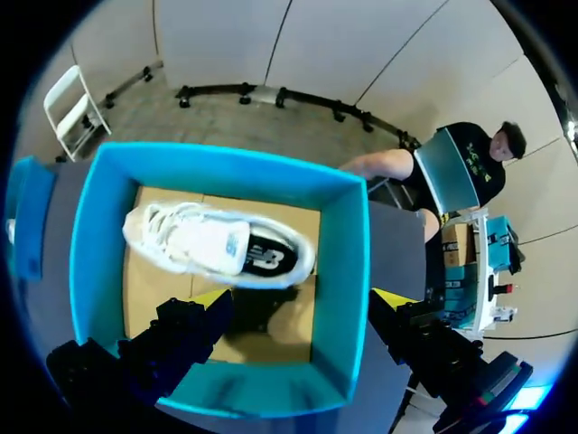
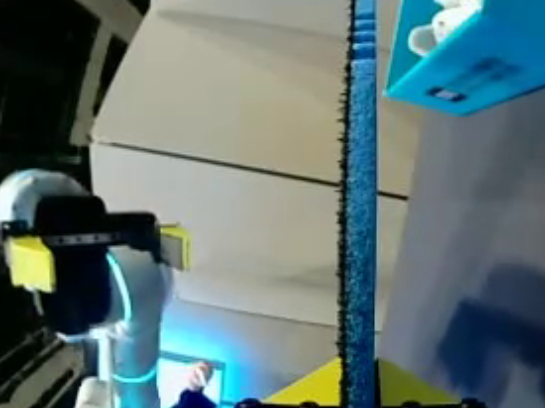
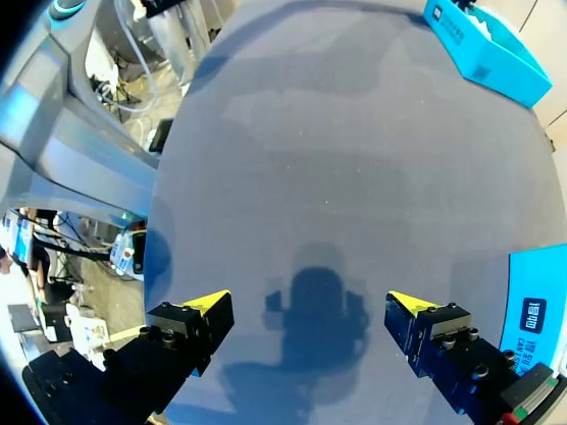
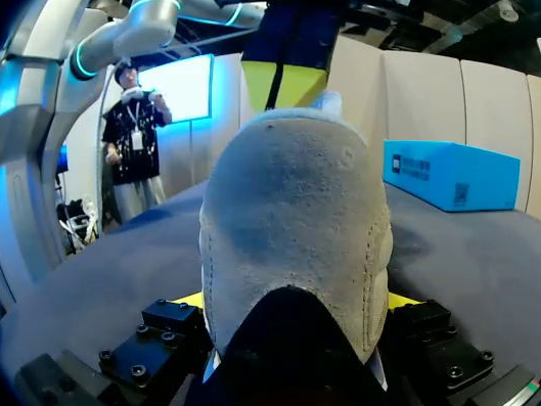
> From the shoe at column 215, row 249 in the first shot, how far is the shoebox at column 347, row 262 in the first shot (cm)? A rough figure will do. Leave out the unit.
16
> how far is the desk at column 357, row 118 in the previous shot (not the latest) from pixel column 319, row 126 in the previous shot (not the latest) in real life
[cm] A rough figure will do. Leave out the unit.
6
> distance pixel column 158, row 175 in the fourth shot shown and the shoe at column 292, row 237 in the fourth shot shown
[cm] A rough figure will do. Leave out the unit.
161
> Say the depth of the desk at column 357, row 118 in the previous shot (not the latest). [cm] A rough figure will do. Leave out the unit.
31
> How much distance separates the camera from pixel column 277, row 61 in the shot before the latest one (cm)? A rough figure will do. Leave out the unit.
37
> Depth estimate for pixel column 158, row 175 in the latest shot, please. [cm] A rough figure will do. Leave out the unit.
142
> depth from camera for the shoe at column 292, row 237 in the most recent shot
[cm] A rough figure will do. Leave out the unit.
6
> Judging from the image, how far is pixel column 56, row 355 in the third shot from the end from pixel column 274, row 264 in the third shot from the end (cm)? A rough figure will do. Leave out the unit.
593
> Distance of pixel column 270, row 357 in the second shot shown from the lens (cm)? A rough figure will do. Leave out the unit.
198
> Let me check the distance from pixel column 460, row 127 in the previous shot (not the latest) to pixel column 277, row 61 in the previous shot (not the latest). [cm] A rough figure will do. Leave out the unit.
39
